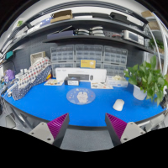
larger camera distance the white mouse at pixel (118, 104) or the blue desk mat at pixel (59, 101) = the blue desk mat
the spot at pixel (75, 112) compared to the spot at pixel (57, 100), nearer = the spot at pixel (75, 112)
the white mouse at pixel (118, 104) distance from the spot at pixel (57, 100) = 41.3 cm
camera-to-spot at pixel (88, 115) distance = 37.7 cm
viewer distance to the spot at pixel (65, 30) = 57.3 cm
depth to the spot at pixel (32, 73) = 63.6 cm
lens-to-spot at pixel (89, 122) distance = 33.6 cm
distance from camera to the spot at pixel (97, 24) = 62.4 cm
